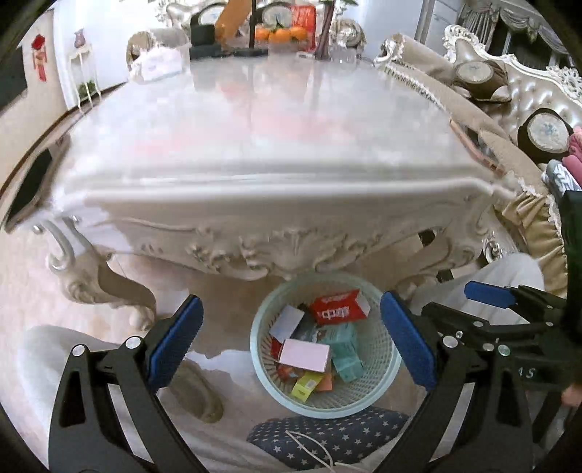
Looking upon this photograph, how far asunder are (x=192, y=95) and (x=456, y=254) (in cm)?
53.7

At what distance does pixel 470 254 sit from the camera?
342 millimetres

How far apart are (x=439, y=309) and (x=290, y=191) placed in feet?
0.430

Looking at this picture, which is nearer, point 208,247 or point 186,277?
point 208,247

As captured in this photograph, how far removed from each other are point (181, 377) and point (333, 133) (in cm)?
48.6

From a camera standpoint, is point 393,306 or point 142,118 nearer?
point 393,306

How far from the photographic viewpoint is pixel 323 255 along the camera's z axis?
0.955 ft

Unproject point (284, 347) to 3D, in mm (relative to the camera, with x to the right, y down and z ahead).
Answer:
(-9, 180, 328)

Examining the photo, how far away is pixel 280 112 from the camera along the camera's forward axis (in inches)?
8.12

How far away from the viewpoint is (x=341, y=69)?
0.431 meters

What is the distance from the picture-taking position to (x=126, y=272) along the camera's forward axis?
1.841 feet

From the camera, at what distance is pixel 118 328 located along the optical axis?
0.456 metres

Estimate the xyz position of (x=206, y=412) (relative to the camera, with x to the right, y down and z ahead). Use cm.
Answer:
(-18.3, 38.7, 34.7)

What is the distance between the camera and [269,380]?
0.910 feet

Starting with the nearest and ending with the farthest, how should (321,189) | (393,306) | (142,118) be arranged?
1. (393,306)
2. (321,189)
3. (142,118)

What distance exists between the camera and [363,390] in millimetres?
296

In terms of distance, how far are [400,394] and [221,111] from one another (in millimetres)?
680

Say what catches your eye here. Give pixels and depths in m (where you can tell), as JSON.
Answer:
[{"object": "pale green mesh wastebasket", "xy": [382, 368]}, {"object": "pink cardboard box", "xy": [305, 355], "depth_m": 0.315}]
